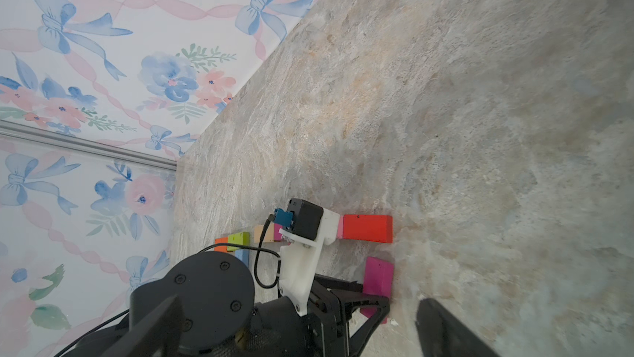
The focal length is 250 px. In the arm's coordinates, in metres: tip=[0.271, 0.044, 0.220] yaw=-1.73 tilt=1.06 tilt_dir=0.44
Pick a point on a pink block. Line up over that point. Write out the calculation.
Pink block: at (380, 269)
Going straight down, the gripper lands at: (463, 285)
Offset right in the image ≈ -0.080 m
Offset up in the image ≈ 0.012 m
Image right, in the arm's axes = (cos(yaw), sin(yaw)) = (cos(-1.73), sin(-1.73)) = (-0.159, -0.987)
Image up, in the arm's axes = (-sin(yaw), cos(yaw)) = (0.987, -0.159)
Move = offset right × image right + offset up × image up = -0.080 × (-0.159, -0.987) + 0.012 × (0.987, -0.159) = (0.025, 0.077) m
New position = tip + move = (0.271, 0.044) + (0.025, 0.077) = (0.296, 0.121) m
Distance to move = √(0.025² + 0.077²) = 0.081 m
Already lined up (within 0.02 m)? 0.081 ≥ 0.02, so no
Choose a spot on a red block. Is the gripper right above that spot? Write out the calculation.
Red block: at (372, 228)
Going straight down, the gripper lands at: (463, 285)
Offset right in the image ≈ -0.084 m
Offset up in the image ≈ 0.056 m
Image right, in the arm's axes = (cos(yaw), sin(yaw)) = (cos(-1.73), sin(-1.73)) = (-0.159, -0.987)
Image up, in the arm's axes = (-sin(yaw), cos(yaw)) = (0.987, -0.159)
Move = offset right × image right + offset up × image up = -0.084 × (-0.159, -0.987) + 0.056 × (0.987, -0.159) = (0.069, 0.074) m
New position = tip + move = (0.271, 0.044) + (0.069, 0.074) = (0.340, 0.118) m
Distance to move = √(0.069² + 0.074²) = 0.101 m
Lined up (within 0.02 m)? 0.101 ≥ 0.02, so no
